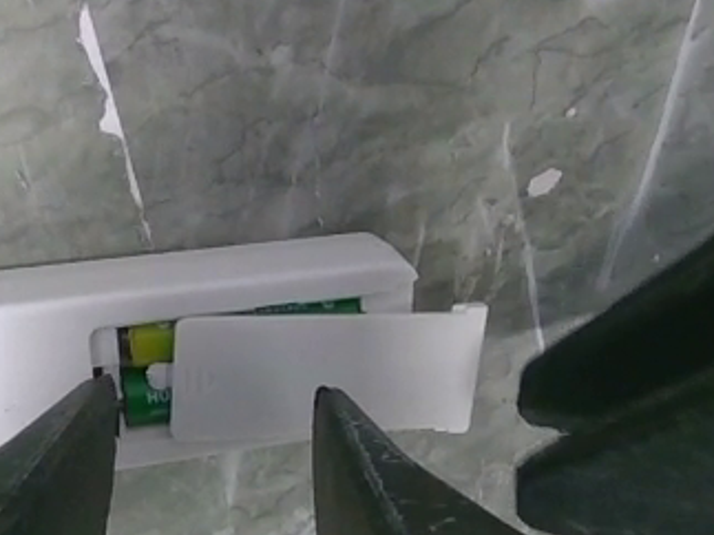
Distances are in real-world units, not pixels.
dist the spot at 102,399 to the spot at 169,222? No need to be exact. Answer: roughly 44 mm
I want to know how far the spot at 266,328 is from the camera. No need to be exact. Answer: roughly 155 mm
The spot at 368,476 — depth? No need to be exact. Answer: roughly 105 mm
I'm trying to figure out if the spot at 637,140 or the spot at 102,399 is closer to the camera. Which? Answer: the spot at 102,399
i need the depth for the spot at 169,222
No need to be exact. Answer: roughly 164 mm
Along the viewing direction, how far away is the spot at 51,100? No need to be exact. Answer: roughly 148 mm
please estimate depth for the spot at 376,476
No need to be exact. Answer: roughly 105 mm
